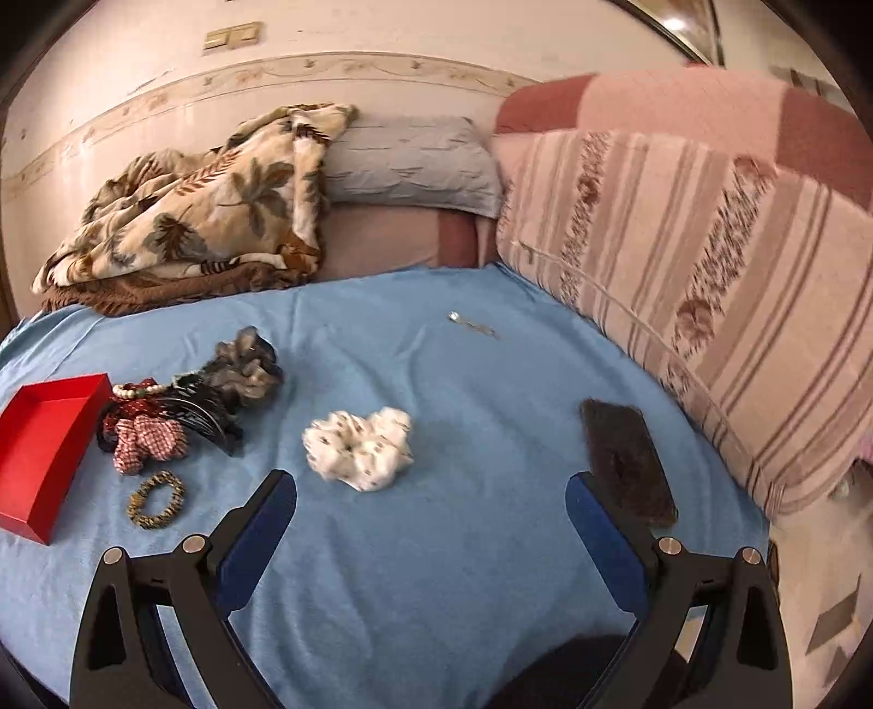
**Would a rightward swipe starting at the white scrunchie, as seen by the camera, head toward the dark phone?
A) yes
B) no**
A) yes

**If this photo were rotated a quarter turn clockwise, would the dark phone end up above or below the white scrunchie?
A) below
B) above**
A) below

